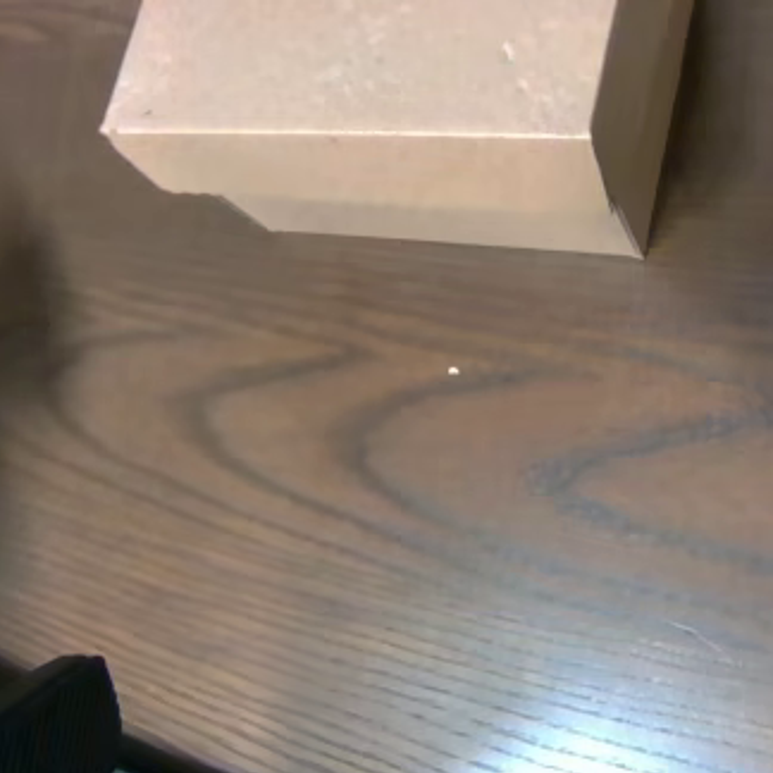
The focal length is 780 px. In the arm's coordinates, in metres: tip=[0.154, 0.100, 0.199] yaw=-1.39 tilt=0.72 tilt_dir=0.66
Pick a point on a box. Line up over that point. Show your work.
Box: at (437, 120)
Spot straight below the gripper: (685, 627)
Error right in the picture ≈ -0.055 m
Error up in the picture ≈ 0.155 m
Picture right, in the arm's axes = (cos(yaw), sin(yaw)) = (cos(-1.39), sin(-1.39)) = (0.180, -0.984)
Picture up, in the arm's axes = (-sin(yaw), cos(yaw)) = (0.984, 0.180)
Move = error right · picture right + error up · picture up = -0.055 · (0.180, -0.984) + 0.155 · (0.984, 0.180) = (0.143, 0.082) m
New position = tip + move = (0.154, 0.100) + (0.143, 0.082) = (0.297, 0.182) m
Length of the move = √(0.143² + 0.082²) = 0.165 m
Lined up before moving (within 0.02 m)? 0.165 ≥ 0.02, so no
